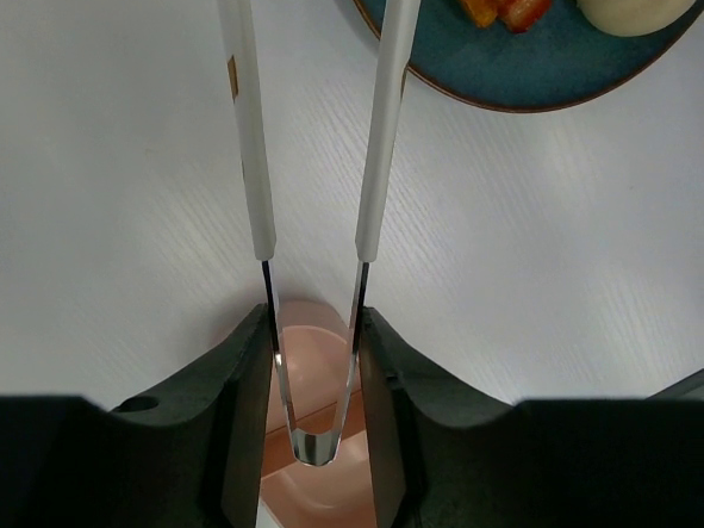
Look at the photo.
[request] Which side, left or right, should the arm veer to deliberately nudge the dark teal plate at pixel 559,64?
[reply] Right
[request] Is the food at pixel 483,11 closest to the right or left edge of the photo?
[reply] Right
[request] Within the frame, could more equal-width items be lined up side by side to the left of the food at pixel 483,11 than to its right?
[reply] Yes
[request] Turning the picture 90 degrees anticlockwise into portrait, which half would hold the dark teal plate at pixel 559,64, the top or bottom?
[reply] Top
